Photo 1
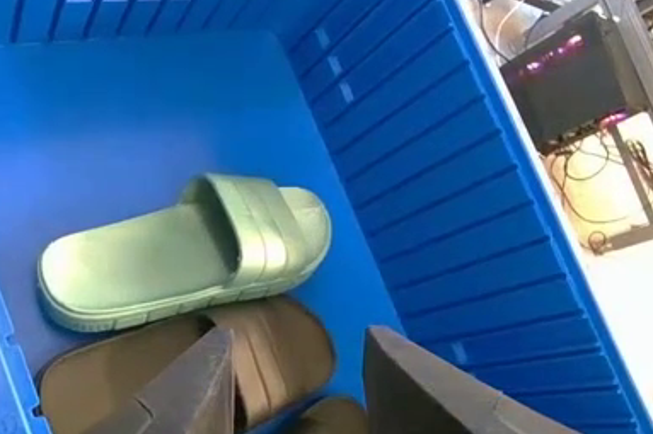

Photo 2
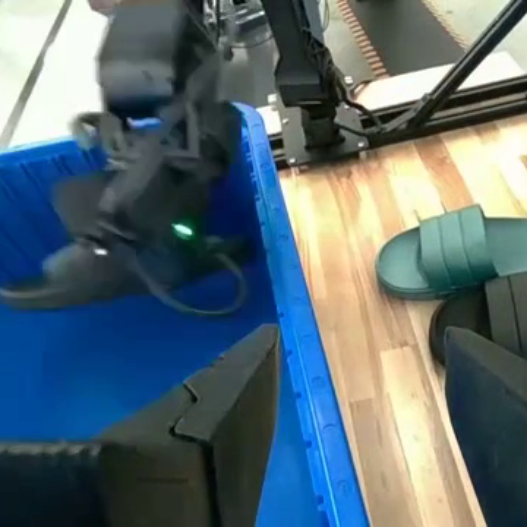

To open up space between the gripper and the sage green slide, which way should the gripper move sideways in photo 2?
Left
